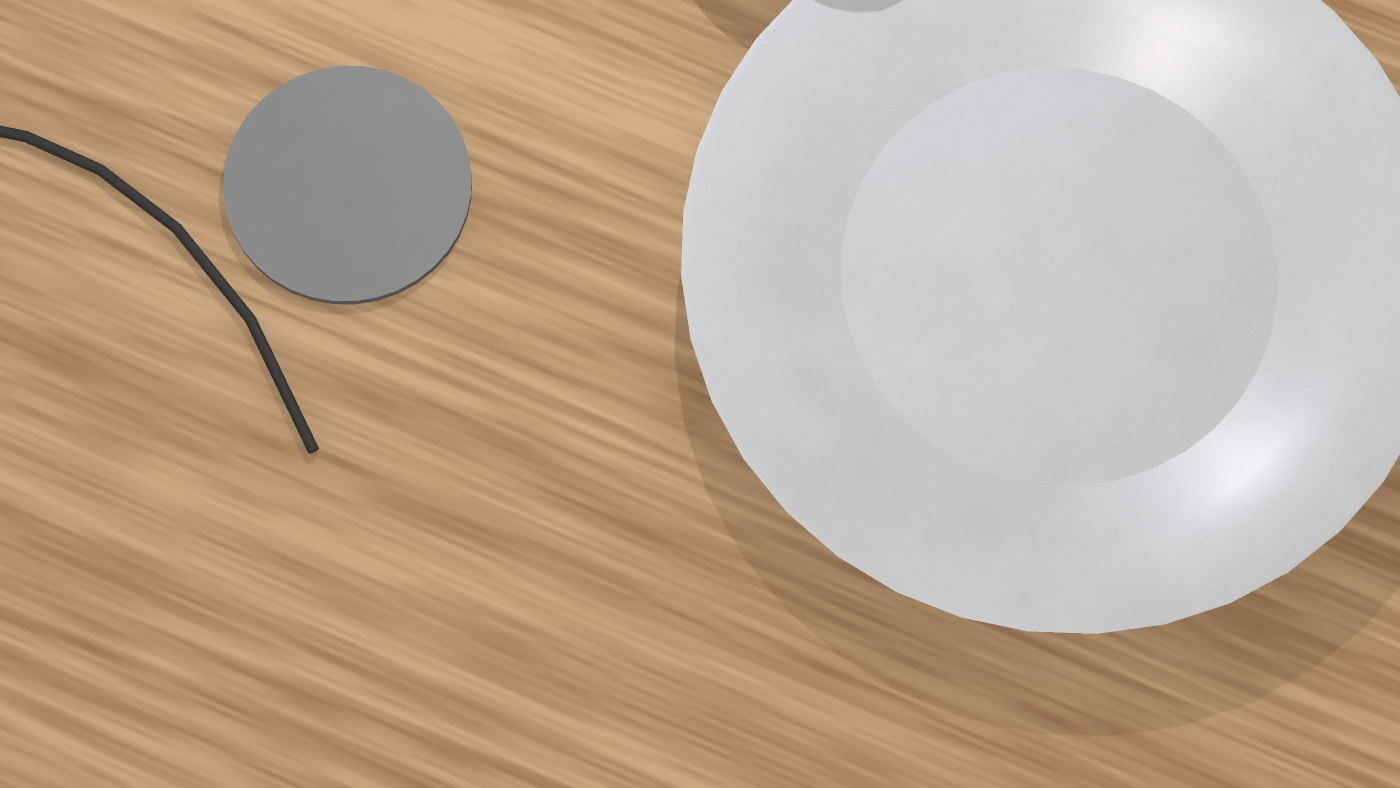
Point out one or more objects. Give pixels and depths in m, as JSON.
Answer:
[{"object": "plate", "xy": [1055, 294], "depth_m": 1.313}]

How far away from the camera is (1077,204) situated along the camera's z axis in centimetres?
132.2

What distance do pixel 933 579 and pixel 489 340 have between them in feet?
0.59

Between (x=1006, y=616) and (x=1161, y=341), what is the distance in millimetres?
120

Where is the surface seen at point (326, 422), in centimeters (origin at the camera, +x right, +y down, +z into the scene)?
(-13.0, 1.0, 130.2)

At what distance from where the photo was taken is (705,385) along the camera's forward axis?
4.288 ft

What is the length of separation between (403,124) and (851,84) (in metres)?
0.16

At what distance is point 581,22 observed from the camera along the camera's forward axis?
4.402ft

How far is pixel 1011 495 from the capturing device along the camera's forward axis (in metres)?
1.29

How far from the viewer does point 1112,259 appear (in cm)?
131.7

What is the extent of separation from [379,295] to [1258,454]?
1.023 feet

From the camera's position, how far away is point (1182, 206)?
132.2cm

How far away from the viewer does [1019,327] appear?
1310 millimetres

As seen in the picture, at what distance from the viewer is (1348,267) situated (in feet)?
4.29

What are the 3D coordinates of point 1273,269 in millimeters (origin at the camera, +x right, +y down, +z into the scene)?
(203, -44, 1316)
